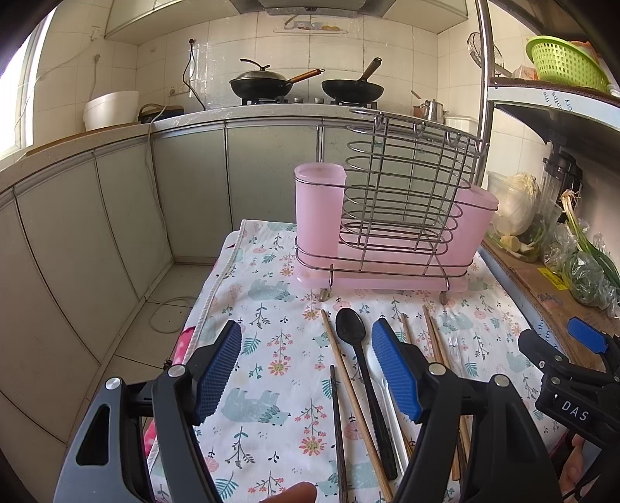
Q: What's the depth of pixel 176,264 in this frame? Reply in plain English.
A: Estimated at 46.4 in.
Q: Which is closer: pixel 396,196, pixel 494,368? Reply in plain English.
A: Pixel 494,368, I think.
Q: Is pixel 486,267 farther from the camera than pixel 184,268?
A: no
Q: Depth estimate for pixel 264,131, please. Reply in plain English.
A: Roughly 32.3 in from the viewpoint.
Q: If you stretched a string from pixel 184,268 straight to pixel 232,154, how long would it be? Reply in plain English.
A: approx 25.9 in
